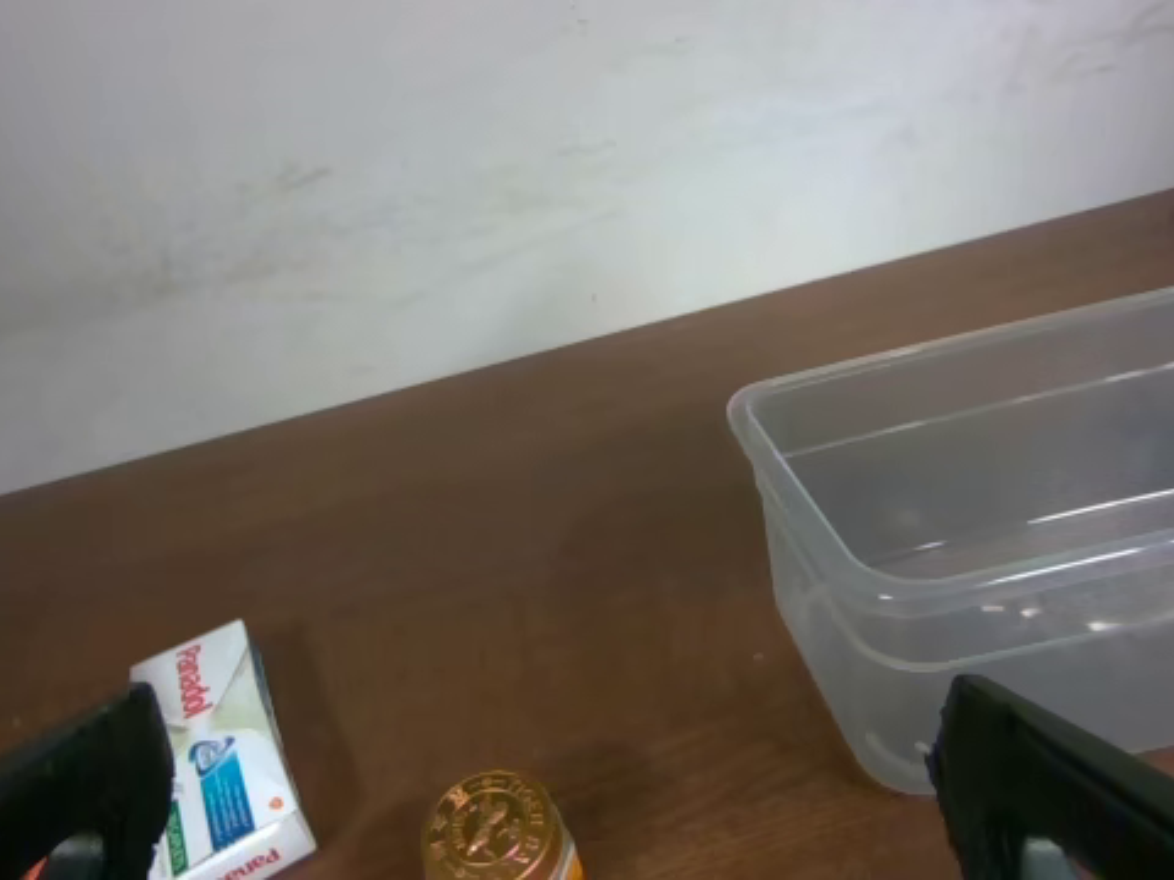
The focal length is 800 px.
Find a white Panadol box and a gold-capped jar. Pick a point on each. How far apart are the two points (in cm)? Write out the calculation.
White Panadol box: at (240, 834), depth: about 26.5 cm
Gold-capped jar: at (495, 834), depth: about 21.9 cm
Offset across the image: about 9.3 cm
Depth offset = 26.5 - 21.9 = 4.6 cm
Total distance = sqrt(offset across the image^2 + depth offset^2) = sqrt(9.3^2 + 4.6^2) = 10.4 cm
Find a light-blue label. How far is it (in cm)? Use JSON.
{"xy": [211, 756], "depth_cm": 29.2}
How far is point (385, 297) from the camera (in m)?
0.597
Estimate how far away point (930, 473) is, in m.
0.335
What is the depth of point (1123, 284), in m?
0.538
